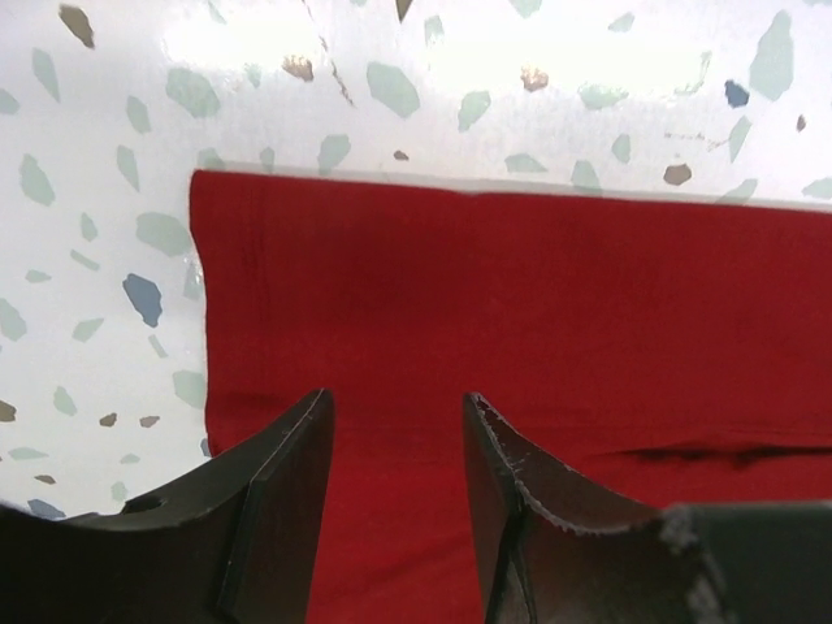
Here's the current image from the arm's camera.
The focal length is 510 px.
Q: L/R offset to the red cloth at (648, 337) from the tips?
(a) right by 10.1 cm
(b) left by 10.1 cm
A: a
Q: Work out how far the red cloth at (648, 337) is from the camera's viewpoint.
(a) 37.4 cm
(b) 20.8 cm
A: b
